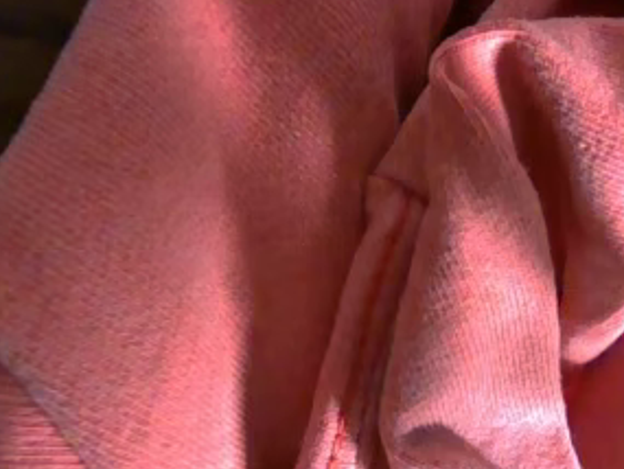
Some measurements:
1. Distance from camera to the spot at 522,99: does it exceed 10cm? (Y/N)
N
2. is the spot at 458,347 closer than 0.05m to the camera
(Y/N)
N
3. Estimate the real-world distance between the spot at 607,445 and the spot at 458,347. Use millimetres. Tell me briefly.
Between the spot at 607,445 and the spot at 458,347, the distance is 36mm.
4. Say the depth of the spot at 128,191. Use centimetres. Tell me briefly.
Along the camera's viewing axis, the spot at 128,191 is 8.0cm out.
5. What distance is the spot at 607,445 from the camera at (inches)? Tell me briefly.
In camera coordinates, the spot at 607,445 has a depth of 3.9in.
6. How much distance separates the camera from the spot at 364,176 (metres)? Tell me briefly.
The distance from the camera to the spot at 364,176 is 0.091m.
